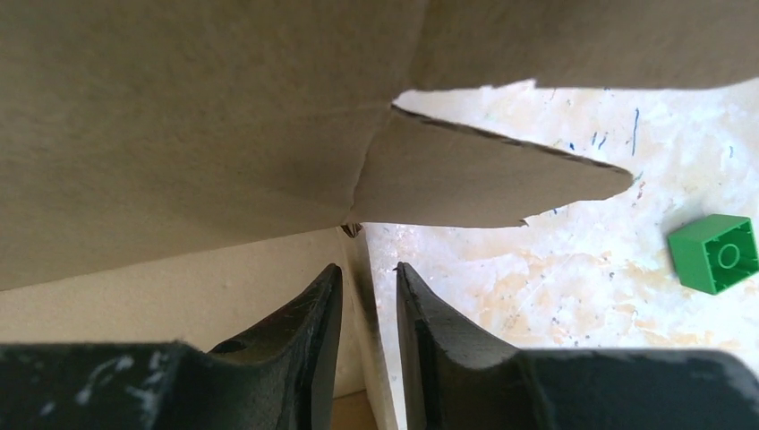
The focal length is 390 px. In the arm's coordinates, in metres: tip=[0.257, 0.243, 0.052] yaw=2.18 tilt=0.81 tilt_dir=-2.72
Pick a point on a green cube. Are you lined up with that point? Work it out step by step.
Green cube: at (712, 245)
Spot straight below the gripper: (356, 255)
Error right in the picture ≈ 0.186 m
Error up in the picture ≈ 0.002 m
Picture right, in the arm's axes = (cos(yaw), sin(yaw)) = (cos(2.18), sin(2.18)) = (-0.572, 0.820)
Picture up, in the arm's axes = (-sin(yaw), cos(yaw)) = (-0.820, -0.572)
Move = error right × picture right + error up × picture up = 0.186 × (-0.572, 0.820) + 0.002 × (-0.820, -0.572) = (-0.108, 0.151) m
Target = tip + move = (0.257, 0.243) + (-0.108, 0.151) = (0.149, 0.394) m
Distance to move = √((-0.108)² + 0.151²) = 0.186 m
Lined up (within 0.02 m)? 0.186 ≥ 0.02, so no
